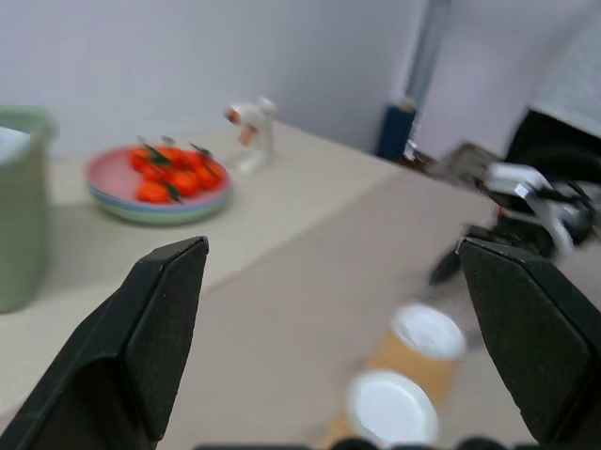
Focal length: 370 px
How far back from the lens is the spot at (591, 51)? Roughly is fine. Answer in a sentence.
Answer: The spot at (591, 51) appears at a camera distance of 851 mm.
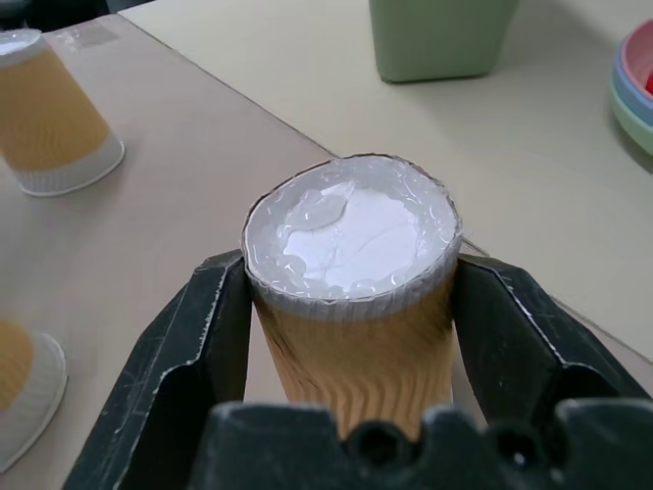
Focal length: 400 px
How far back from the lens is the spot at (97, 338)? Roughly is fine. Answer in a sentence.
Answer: The spot at (97, 338) appears at a camera distance of 181 mm.
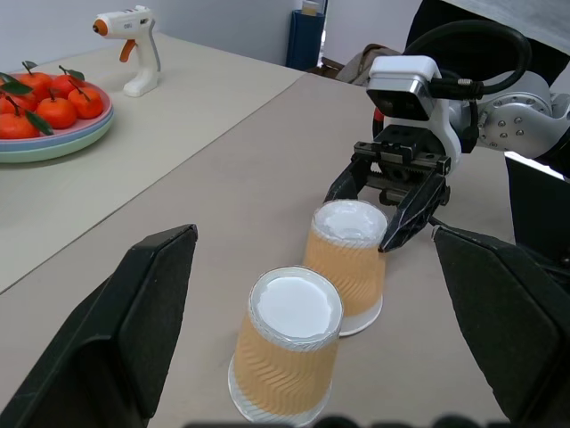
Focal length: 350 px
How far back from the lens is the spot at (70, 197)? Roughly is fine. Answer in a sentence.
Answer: The spot at (70, 197) appears at a camera distance of 361 mm.
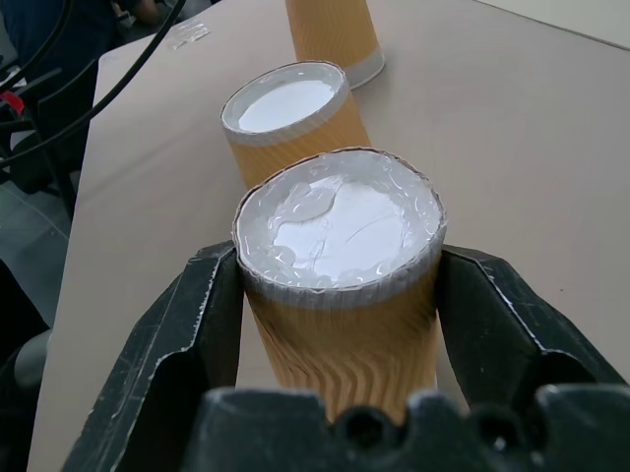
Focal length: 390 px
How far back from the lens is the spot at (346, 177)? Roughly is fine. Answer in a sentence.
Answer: The spot at (346, 177) appears at a camera distance of 106 mm.
